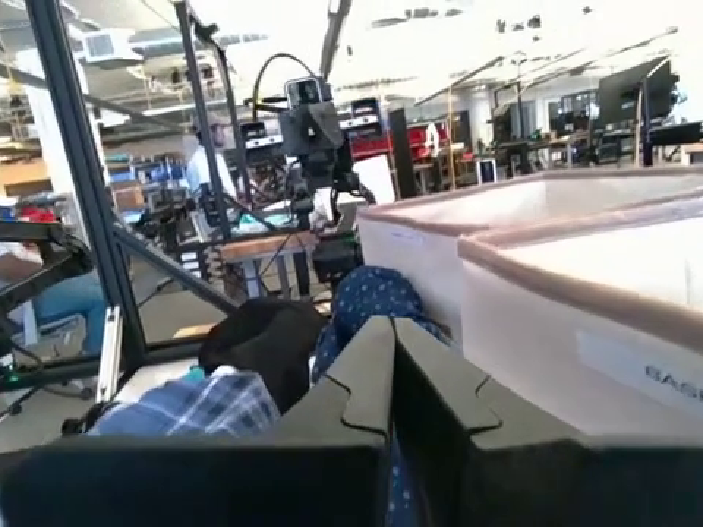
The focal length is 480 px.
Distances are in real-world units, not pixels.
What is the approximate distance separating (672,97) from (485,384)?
4.76 meters

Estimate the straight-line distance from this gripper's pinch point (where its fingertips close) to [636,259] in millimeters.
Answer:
200

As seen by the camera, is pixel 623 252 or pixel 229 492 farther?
pixel 623 252

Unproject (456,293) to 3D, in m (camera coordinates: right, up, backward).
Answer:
(0.081, -0.023, -0.366)

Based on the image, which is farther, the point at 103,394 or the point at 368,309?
the point at 103,394

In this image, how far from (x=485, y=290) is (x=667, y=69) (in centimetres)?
459.5

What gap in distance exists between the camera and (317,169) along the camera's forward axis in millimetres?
671

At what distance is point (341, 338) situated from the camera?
1.471ft

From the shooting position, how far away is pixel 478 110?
5314 millimetres

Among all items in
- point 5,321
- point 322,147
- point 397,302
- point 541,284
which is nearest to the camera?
point 541,284

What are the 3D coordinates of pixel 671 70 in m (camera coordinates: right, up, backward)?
(2.565, 1.545, -3.789)

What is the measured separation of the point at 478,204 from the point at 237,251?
1.78 meters

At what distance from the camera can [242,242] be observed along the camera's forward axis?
2308 mm

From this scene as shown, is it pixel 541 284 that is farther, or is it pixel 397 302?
pixel 397 302

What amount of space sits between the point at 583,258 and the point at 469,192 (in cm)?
39.6

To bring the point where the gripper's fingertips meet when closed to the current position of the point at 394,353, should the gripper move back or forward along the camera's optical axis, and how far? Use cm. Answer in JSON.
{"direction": "back", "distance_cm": 2.0}

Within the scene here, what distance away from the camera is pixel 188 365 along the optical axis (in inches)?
30.19

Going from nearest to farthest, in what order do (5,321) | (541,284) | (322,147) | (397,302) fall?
1. (541,284)
2. (397,302)
3. (322,147)
4. (5,321)

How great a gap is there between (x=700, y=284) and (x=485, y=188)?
0.40 metres

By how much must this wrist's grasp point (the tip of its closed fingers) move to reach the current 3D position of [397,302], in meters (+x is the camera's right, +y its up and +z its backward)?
(0.029, -0.013, -0.285)

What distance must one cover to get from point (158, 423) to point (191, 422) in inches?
0.50

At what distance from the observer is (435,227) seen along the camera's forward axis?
14.71 inches

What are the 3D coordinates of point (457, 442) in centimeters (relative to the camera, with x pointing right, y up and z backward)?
(1.4, -2.4, -6.4)

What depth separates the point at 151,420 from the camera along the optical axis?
186 mm

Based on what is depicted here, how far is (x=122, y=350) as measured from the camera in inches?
30.20

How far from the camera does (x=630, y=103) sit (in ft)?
12.88

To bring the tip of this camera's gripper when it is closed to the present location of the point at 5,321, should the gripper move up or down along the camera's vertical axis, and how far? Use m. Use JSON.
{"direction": "down", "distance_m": 0.082}
